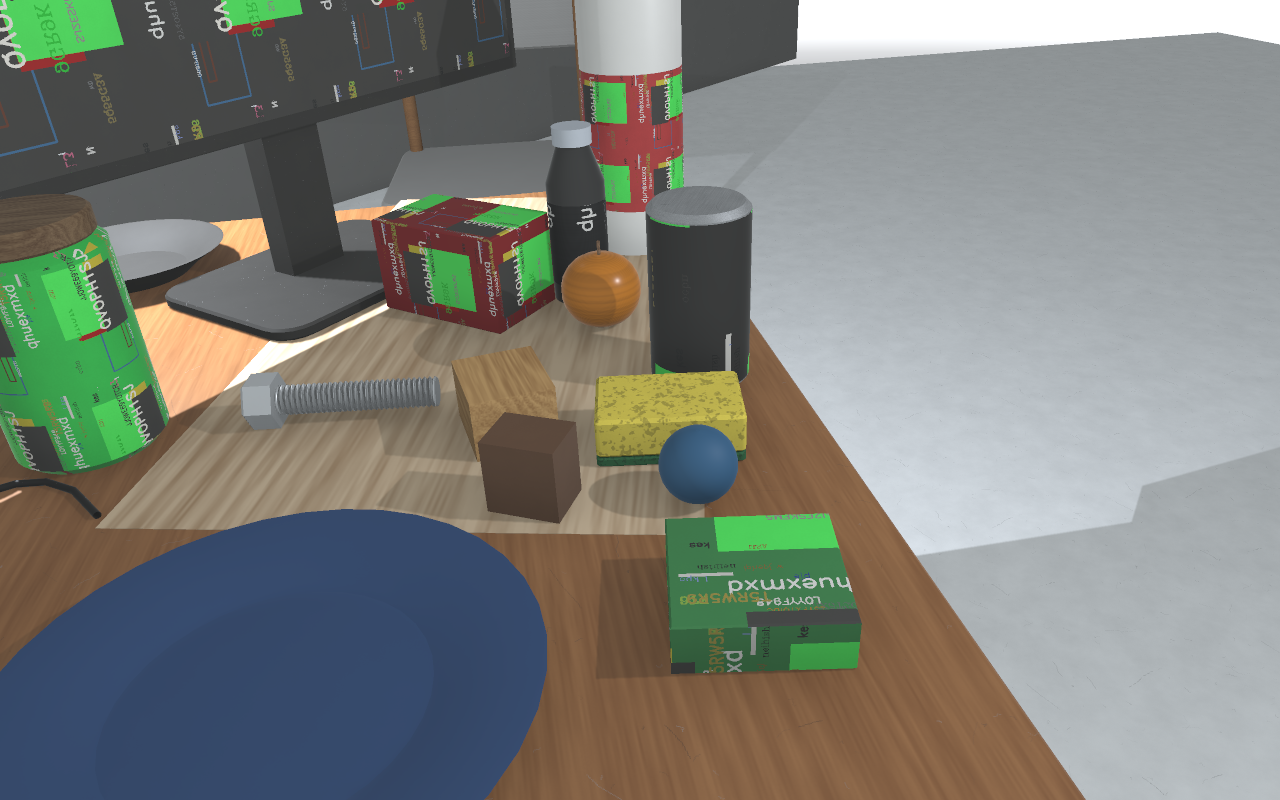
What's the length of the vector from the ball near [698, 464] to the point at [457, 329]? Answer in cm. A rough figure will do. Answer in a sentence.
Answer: From the ball near [698, 464] to the point at [457, 329] it is 30 centimeters.
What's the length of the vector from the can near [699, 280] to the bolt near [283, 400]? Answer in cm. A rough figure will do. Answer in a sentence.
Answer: From the can near [699, 280] to the bolt near [283, 400] it is 27 centimeters.
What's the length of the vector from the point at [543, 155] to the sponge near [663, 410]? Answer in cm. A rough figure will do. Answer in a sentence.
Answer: From the point at [543, 155] to the sponge near [663, 410] it is 156 centimeters.
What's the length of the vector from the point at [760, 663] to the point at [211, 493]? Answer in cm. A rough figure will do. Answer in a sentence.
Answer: From the point at [760, 663] to the point at [211, 493] it is 33 centimeters.
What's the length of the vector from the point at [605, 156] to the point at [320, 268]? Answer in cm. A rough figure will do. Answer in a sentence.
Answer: From the point at [605, 156] to the point at [320, 268] it is 27 centimeters.
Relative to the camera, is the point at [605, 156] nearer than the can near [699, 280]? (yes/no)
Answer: no
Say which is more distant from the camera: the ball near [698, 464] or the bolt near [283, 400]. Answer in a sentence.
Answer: Between the ball near [698, 464] and the bolt near [283, 400], the greater distance from the camera belongs to the bolt.
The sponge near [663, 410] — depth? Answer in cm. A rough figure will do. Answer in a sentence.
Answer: The sponge near [663, 410] sits 53 centimeters from the camera.
